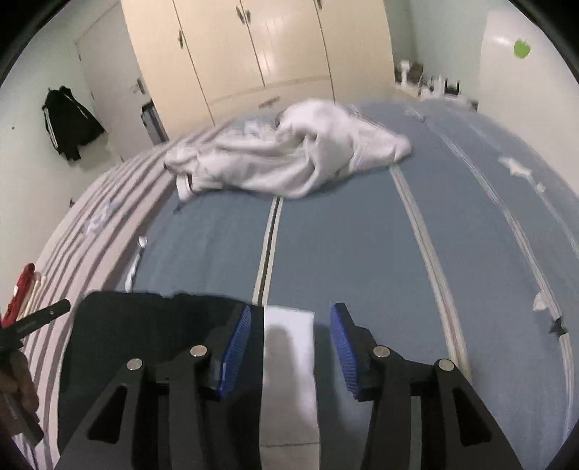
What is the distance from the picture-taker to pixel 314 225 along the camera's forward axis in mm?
258

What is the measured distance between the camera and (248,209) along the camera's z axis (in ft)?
1.004

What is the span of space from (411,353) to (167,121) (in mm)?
1804

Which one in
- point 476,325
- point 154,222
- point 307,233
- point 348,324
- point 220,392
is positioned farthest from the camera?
point 154,222

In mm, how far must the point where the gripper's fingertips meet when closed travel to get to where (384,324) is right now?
87

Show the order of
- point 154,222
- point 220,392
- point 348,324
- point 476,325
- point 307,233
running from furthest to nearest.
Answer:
1. point 154,222
2. point 307,233
3. point 476,325
4. point 348,324
5. point 220,392

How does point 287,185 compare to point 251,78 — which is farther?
point 251,78

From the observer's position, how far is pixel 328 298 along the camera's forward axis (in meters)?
0.193

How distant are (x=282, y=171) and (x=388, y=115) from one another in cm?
42.2

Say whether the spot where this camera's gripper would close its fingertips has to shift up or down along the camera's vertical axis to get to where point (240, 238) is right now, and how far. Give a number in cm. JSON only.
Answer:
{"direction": "up", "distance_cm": 5.1}

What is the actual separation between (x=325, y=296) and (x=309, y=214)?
0.378ft

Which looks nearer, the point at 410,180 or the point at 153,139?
the point at 410,180

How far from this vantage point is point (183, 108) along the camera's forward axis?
3.919 feet

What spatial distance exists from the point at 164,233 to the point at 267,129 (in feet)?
0.752

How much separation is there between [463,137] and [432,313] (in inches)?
18.87

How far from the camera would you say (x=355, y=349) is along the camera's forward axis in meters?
0.079

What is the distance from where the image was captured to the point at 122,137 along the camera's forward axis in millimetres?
1814

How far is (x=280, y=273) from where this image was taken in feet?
0.733

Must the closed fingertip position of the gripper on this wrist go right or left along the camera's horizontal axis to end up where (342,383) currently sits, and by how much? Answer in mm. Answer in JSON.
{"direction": "right", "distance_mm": 37}

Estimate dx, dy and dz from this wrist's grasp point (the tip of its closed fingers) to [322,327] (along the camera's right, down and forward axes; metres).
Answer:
(0.025, 0.028, 0.047)

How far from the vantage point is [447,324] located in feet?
0.485

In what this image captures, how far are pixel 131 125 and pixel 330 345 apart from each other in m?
2.784

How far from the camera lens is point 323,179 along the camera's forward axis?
294 millimetres

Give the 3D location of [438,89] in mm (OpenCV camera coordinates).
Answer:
(636, -689, 616)

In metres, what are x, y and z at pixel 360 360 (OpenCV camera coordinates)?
(0.026, 0.041, 0.073)

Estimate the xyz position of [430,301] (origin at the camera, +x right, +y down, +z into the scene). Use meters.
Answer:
(0.123, 0.046, 0.166)
